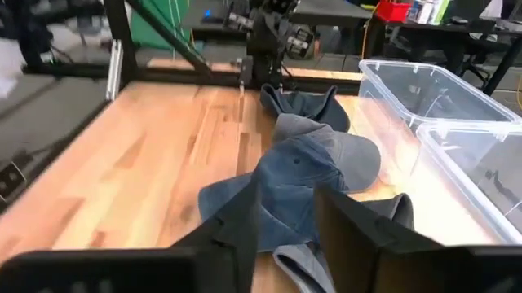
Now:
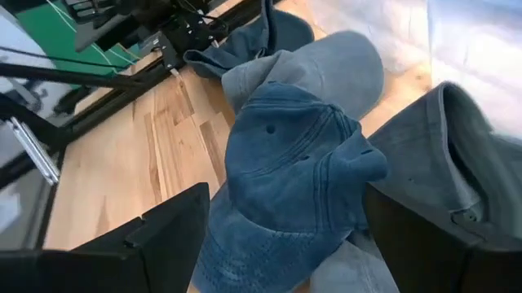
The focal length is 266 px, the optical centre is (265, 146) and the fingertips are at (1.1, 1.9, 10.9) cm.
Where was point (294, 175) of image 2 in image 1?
[301, 190]
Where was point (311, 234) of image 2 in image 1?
[289, 228]
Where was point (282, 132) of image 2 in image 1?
[302, 166]
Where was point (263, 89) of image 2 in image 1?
[307, 137]
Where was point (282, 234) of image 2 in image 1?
[272, 217]
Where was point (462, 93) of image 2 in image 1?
[409, 202]
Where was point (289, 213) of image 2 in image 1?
[285, 208]
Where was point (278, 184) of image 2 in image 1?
[288, 189]
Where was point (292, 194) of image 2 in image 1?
[293, 199]
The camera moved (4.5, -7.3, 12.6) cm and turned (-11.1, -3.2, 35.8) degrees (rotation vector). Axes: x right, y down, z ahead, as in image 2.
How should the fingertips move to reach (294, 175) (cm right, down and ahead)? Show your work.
Match in image 1: (301, 190)
Lens distortion: small
Corrected for the turn = (301, 190) rotated by (11.1, 3.2, -35.8) degrees = (319, 108)
Parallax in y = 108 - 175 = -67 px
Pixels from centre = 108 - 146 = -38 px
Depth = (focal length * move down - pixels from centre * move ahead) / parallax = (266 * (-7.3) - (-38) * 12.6) / (-67) = (-1941.8 - (-478.8)) / (-67) = -1463 / (-67) = 21.8 cm
Right of the camera = (x - centre x) * depth / focal length = (294 - 265) * 21.8 / 266 = 2.4 cm
Down from the camera = (y - centre y) * depth / focal length = (175 - 146) * 21.8 / 266 = 2.4 cm
Offset = (right, down, depth) - fingertips = (2.4, 2.4, 21.8) - (1.1, 1.9, 10.9) = (1.3, 0.5, 10.9) cm
Is that point where the fingertips would close? no
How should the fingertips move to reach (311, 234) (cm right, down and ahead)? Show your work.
Match in image 1: (289, 228)
Lens distortion: small
Corrected for the turn = (289, 228) rotated by (11.1, 3.2, -35.8) degrees = (329, 145)
Parallax in y = 145 - 234 = -89 px
Pixels from centre = 145 - 146 = -1 px
Depth = (focal length * move down - pixels from centre * move ahead) / parallax = (266 * (-7.3) - (-1) * 12.6) / (-89) = (-1941.8 - (-12.6)) / (-89) = -1929.2 / (-89) = 21.7 cm
Right of the camera = (x - centre x) * depth / focal length = (311 - 265) * 21.7 / 266 = 3.8 cm
Down from the camera = (y - centre y) * depth / focal length = (234 - 146) * 21.7 / 266 = 7.2 cm
Offset = (right, down, depth) - fingertips = (3.8, 7.2, 21.7) - (1.1, 1.9, 10.9) = (2.7, 5.3, 10.8) cm
Is that point where the fingertips would close? no
